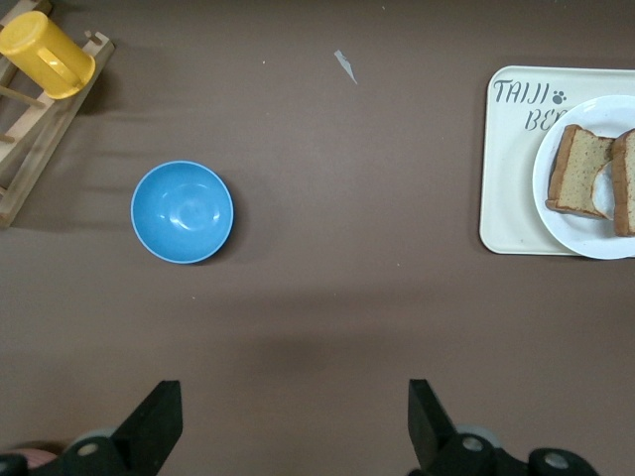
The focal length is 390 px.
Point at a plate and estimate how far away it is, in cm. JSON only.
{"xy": [607, 116], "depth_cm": 52.4}
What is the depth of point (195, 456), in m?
0.575
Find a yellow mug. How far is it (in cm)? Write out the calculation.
Pixel: (34, 44)
Edge pixels: (28, 74), (64, 34)
Size in pixels = √((64 - 28)² + (74 - 34)²) = 54 px
Physical size ≈ 6.4 cm
Distance from the camera = focal length × physical size / size in pixels = 390 × 6.4 / 54 = 46.2 cm
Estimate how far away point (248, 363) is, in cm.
56.6
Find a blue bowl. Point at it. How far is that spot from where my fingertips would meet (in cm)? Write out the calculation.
Where the fingertips would meet: pixel (296, 387), depth ≈ 16.4 cm
Blue bowl: pixel (182, 208), depth ≈ 53.7 cm
Forward = object depth - fingertip depth = 53.7 - 16.4 = 37.3 cm
Right of the fingertips ≈ -18.4 cm
Down from the fingertips ≈ -11.0 cm
Total distance = √(forward² + right² + down²) = √(37.3² + (-18.4)² + (-11.0)²) = 43.0 cm
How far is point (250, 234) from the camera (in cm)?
55.4
